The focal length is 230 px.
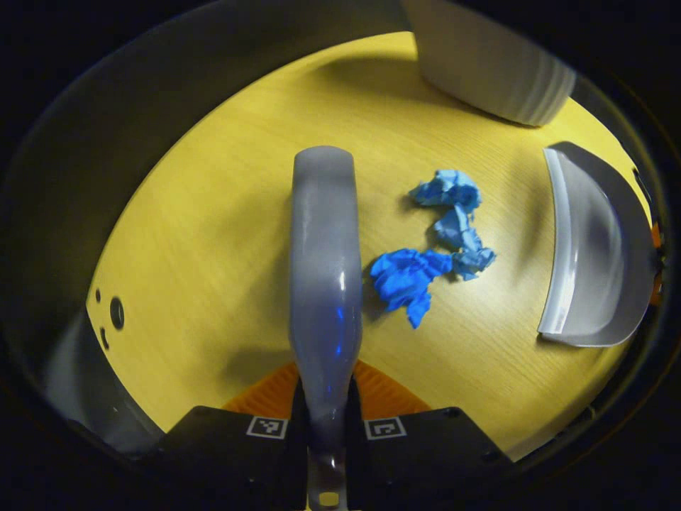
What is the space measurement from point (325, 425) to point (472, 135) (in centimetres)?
26.5

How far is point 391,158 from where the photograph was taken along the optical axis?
0.161m

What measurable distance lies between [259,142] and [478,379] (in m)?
0.298

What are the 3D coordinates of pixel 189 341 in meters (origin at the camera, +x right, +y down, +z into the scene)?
(-0.137, 0.089, 0.158)

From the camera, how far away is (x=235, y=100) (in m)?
0.221

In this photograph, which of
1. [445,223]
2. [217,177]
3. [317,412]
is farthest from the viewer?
[217,177]

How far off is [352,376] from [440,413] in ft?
0.191

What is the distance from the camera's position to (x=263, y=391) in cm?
9.2

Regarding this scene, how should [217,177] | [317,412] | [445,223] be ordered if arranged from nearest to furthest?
1. [317,412]
2. [445,223]
3. [217,177]

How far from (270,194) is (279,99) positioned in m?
0.159

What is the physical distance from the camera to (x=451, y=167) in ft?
0.501

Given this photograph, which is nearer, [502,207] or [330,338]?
[330,338]

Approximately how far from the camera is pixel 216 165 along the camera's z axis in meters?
0.193

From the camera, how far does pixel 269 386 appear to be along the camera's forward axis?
9.8 cm

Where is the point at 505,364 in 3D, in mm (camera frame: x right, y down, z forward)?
(123, 89, 115)

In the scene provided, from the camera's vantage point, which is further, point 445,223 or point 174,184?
point 174,184

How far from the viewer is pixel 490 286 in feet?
0.430

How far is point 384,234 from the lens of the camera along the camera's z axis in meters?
0.150

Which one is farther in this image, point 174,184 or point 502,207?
point 174,184

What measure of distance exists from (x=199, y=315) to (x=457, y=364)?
0.206m

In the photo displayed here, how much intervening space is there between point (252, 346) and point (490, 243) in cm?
19.5

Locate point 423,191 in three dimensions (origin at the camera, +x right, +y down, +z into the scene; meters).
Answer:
(0.056, -0.049, 0.140)

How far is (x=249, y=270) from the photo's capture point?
161 mm
